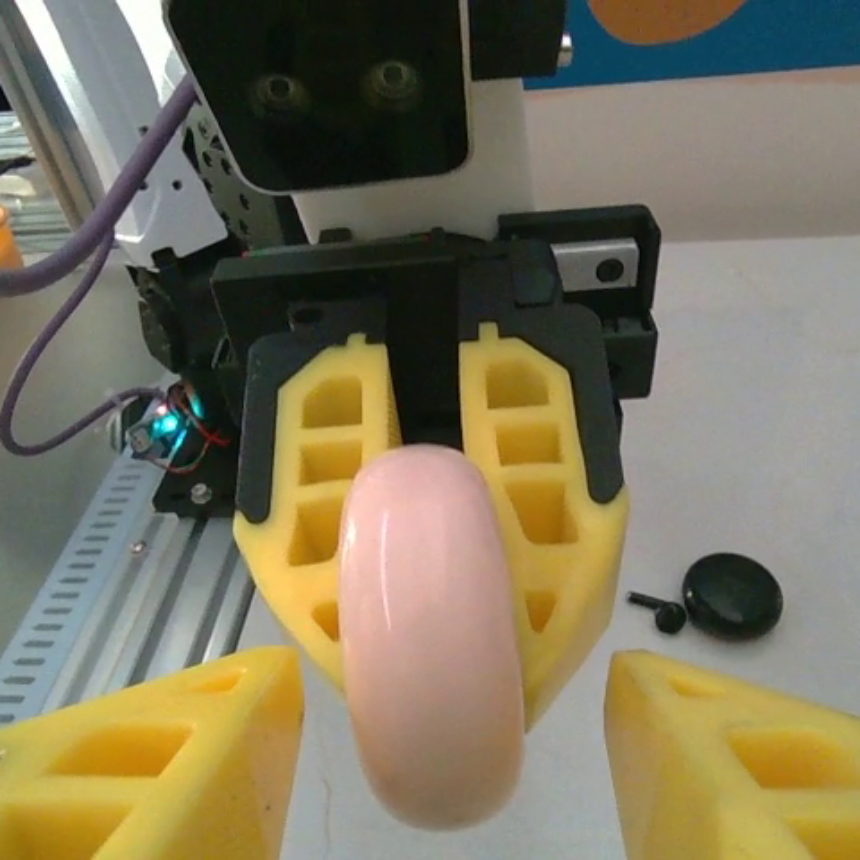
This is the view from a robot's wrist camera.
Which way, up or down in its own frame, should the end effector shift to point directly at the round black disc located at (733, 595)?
down
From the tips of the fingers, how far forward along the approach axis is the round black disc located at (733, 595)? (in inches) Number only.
8.4
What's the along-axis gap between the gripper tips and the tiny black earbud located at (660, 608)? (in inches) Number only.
8.6
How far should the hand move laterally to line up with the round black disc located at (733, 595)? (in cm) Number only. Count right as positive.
+14.3
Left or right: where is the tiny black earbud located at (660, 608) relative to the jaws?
right
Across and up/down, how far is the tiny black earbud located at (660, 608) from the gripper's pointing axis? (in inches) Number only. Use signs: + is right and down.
[+4.3, +6.9]
